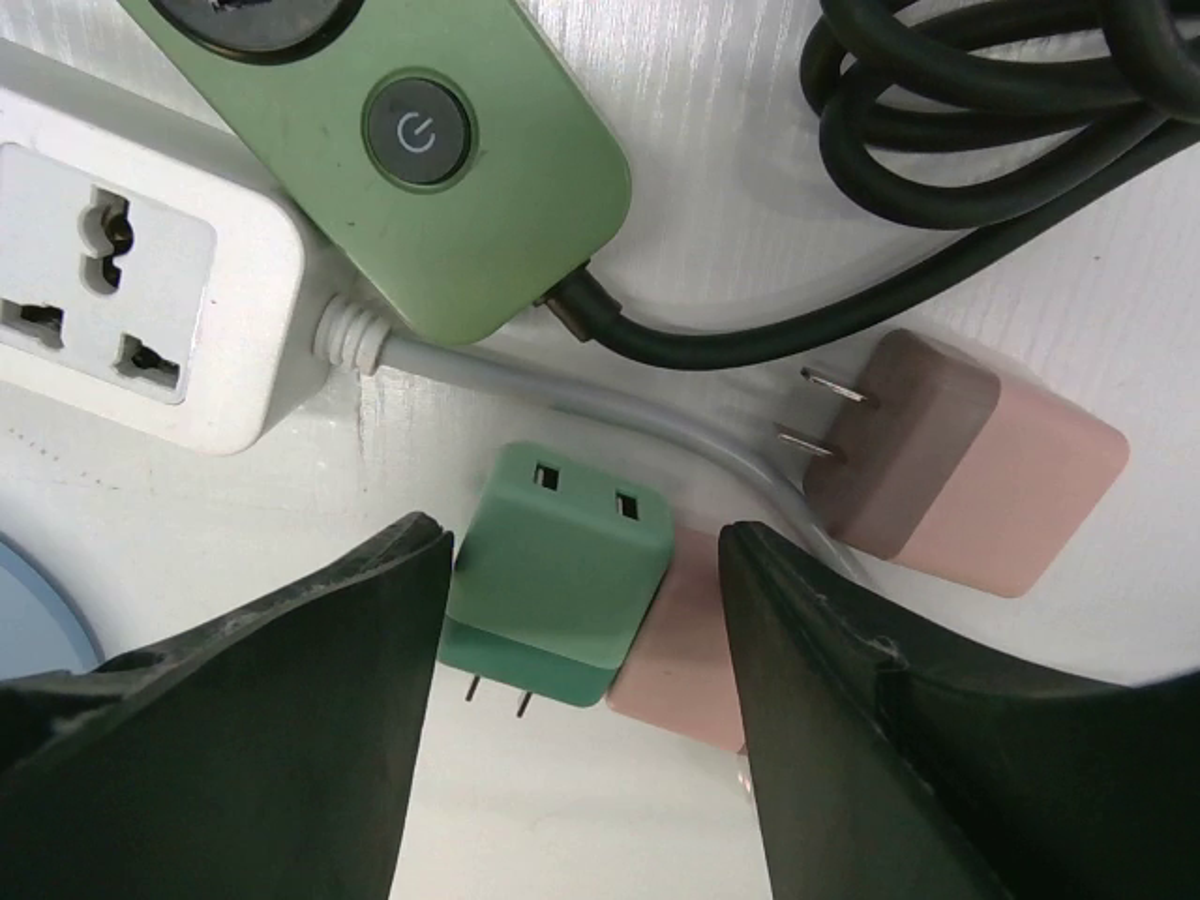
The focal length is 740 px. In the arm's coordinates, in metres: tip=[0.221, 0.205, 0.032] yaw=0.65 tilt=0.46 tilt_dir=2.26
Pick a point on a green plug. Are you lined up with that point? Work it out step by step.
Green plug: at (563, 572)
Where the gripper would land: (582, 536)
Gap right in the picture ~ -0.003 m
Gap up in the picture ~ -0.003 m
Picture right, in the arm's axes = (cos(yaw), sin(yaw)) = (cos(0.65), sin(0.65)) = (0.796, 0.605)
Picture up, in the arm's axes = (-sin(yaw), cos(yaw)) = (-0.605, 0.796)
Move = gap right * picture right + gap up * picture up = -0.003 * (0.796, 0.605) + (-0.003) * (-0.605, 0.796) = (-0.001, -0.004) m
Goal = tip + move = (0.221, 0.205) + (-0.001, -0.004) = (0.220, 0.201) m
Length of the move = sqrt((-0.001)**2 + (-0.004)**2) = 0.004 m
Lined up (within 0.02 m)? 0.004 < 0.02, so yes
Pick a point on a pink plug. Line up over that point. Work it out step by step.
Pink plug: at (966, 460)
Where the gripper would land: (582, 536)
Gap right in the picture ~ 0.070 m
Gap up in the picture ~ 0.021 m
Picture right, in the arm's axes = (cos(yaw), sin(yaw)) = (cos(0.65), sin(0.65)) = (0.796, 0.605)
Picture up, in the arm's axes = (-sin(yaw), cos(yaw)) = (-0.605, 0.796)
Move = gap right * picture right + gap up * picture up = 0.070 * (0.796, 0.605) + 0.021 * (-0.605, 0.796) = (0.043, 0.059) m
Goal = tip + move = (0.221, 0.205) + (0.043, 0.059) = (0.264, 0.264) m
Length of the move = sqrt(0.043**2 + 0.059**2) = 0.073 m
Lined up to begin with (within 0.02 m)? 0.073 >= 0.02, so no
